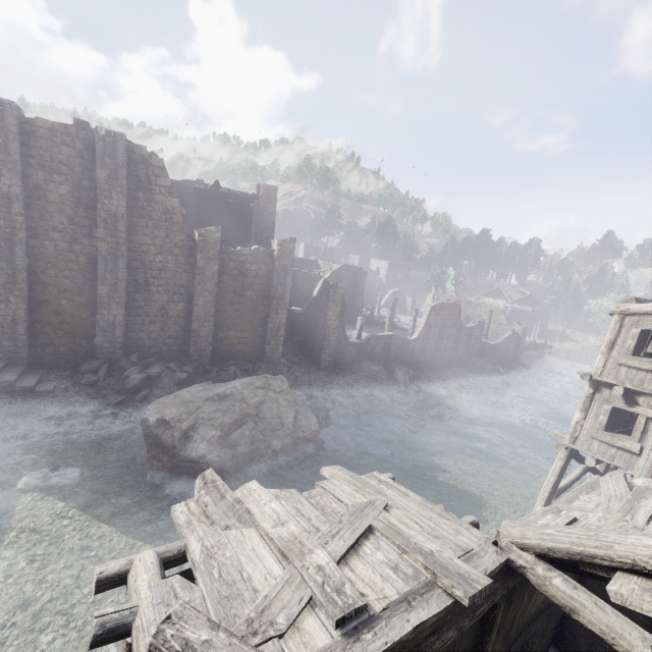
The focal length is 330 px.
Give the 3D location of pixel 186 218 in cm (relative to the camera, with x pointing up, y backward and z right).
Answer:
(907, -2750, -1173)

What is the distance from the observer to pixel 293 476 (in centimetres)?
1512

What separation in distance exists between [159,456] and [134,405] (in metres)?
5.52

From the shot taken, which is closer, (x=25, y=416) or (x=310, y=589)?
(x=310, y=589)

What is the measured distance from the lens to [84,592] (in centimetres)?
874

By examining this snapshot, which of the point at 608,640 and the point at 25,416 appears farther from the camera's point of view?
the point at 25,416

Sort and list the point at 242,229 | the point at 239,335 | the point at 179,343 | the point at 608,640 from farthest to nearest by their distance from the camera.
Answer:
the point at 242,229 → the point at 239,335 → the point at 179,343 → the point at 608,640

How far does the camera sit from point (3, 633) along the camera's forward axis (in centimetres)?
759

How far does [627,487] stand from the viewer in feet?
20.8

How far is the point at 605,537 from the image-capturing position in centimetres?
413

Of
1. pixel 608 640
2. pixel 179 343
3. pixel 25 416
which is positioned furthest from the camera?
pixel 179 343

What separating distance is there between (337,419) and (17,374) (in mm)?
17309

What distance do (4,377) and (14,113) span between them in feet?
40.3

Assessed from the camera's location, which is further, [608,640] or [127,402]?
[127,402]

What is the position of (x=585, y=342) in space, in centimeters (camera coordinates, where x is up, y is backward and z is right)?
(-353, -6838, 5438)

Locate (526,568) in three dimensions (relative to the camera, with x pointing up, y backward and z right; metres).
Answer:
(-3.48, -4.67, 2.87)

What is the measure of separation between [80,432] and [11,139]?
547 inches

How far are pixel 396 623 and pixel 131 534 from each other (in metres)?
10.7

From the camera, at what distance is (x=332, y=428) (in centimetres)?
2014

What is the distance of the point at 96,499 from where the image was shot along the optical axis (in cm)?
1174

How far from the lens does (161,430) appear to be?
1261cm

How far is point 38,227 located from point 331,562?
20745 millimetres

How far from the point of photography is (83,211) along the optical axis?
1717 cm
